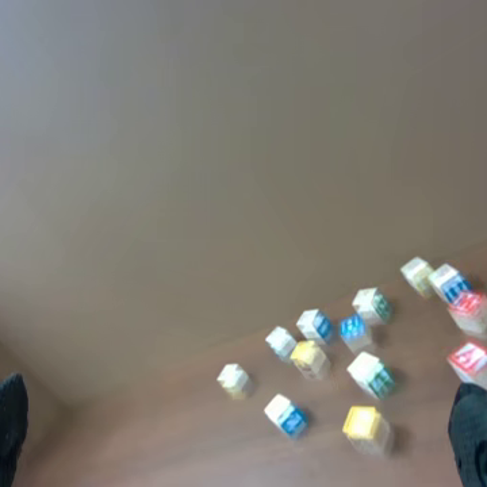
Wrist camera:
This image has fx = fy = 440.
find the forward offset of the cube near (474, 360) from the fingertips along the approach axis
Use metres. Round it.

Looks like 0.25 metres.

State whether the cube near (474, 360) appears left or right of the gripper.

That's right.

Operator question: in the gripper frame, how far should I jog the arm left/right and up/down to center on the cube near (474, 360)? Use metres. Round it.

It's 0.21 metres right and 0.20 metres down.

